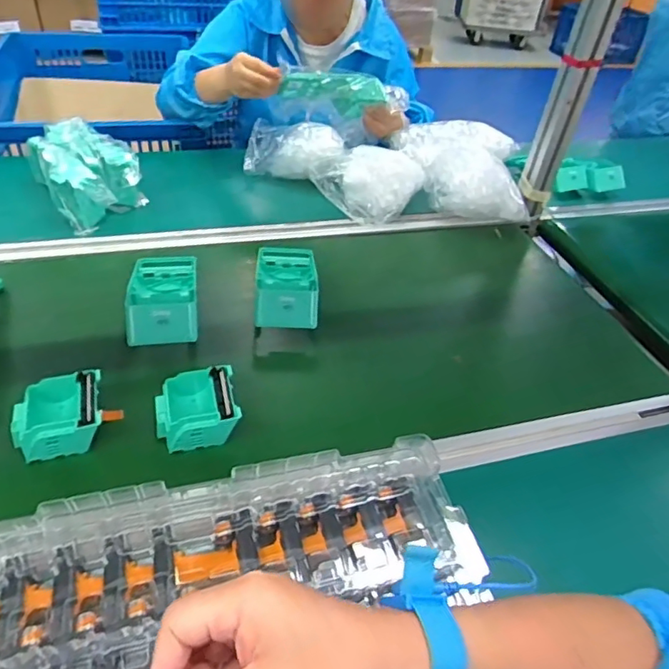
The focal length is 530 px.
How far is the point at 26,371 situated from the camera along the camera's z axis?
599mm

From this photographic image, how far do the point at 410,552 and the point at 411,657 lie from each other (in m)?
0.055

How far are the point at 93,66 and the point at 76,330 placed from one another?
135.4 centimetres

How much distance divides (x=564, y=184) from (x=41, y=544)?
1.231m

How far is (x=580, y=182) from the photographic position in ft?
4.033

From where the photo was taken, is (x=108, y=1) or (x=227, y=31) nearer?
(x=227, y=31)

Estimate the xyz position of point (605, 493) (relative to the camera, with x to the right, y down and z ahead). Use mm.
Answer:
(301, 176, 608)

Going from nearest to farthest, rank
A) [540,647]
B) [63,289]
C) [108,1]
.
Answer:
[540,647], [63,289], [108,1]

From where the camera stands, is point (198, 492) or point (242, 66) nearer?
point (198, 492)

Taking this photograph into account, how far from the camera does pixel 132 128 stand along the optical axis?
1059 millimetres

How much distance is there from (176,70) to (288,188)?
12.65 inches

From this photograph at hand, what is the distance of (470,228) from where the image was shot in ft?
3.317

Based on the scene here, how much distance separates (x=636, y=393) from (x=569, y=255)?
1.124ft

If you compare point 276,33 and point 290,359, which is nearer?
point 290,359

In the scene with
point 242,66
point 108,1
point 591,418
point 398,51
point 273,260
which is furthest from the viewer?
point 108,1

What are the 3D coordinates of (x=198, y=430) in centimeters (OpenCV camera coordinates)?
(-13.4, 9.3, 52.6)

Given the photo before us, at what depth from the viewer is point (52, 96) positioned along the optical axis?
1.329 metres

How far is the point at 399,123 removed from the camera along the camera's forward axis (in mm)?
1057

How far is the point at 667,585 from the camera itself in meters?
0.604

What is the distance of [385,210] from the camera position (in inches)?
34.11

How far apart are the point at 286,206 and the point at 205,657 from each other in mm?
838

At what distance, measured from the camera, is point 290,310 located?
2.186 ft

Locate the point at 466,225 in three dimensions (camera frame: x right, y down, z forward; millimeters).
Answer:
(250, -208, 1005)
